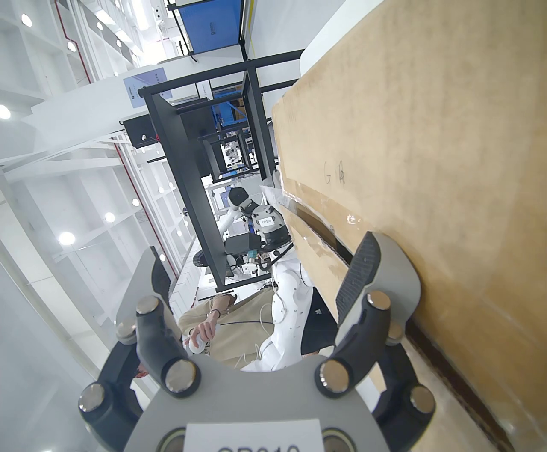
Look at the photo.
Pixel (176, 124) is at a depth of 81 centimeters.
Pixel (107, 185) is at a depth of 433 centimeters.
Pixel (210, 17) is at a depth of 295 centimeters.
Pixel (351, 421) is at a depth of 5 centimeters.
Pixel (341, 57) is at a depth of 9 centimeters.
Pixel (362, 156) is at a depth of 10 centimeters.
